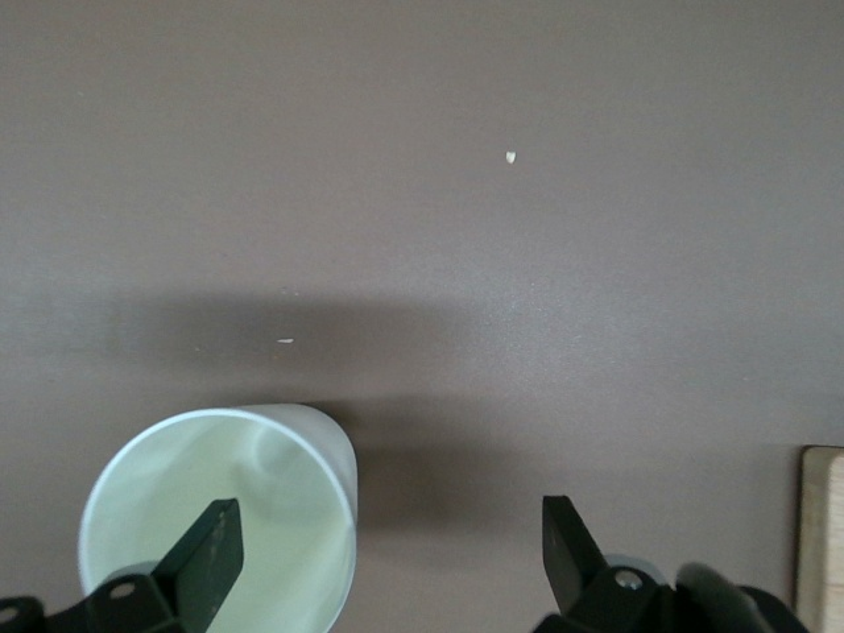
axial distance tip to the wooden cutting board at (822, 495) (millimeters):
39
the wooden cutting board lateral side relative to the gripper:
right
